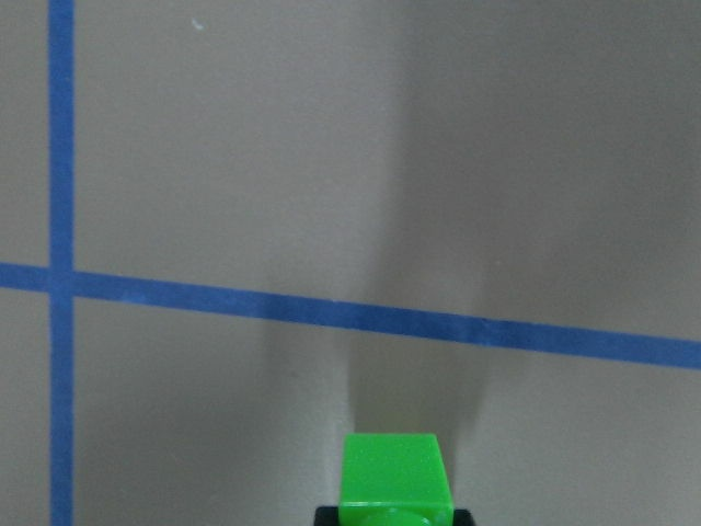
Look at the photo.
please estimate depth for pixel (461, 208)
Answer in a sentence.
I'd estimate 176 mm.
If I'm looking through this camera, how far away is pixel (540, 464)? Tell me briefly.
About 186 mm from the camera.
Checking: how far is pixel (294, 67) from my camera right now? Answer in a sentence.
That's 174 mm.
